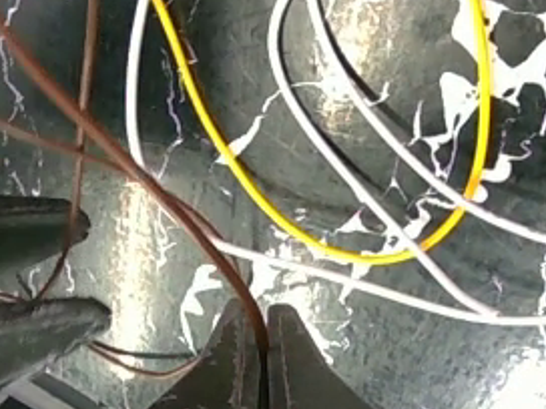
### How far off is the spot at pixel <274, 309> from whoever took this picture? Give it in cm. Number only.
14.1

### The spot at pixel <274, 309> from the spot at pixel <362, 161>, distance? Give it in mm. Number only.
48

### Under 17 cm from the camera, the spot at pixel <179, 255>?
no

